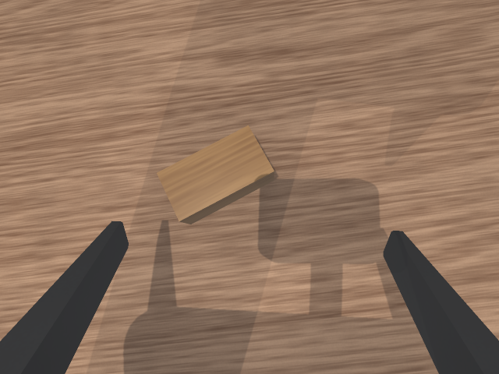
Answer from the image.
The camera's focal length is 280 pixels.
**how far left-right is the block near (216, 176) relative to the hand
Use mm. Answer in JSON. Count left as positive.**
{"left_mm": 20}

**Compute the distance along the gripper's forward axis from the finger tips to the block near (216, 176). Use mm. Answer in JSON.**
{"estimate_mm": 30}

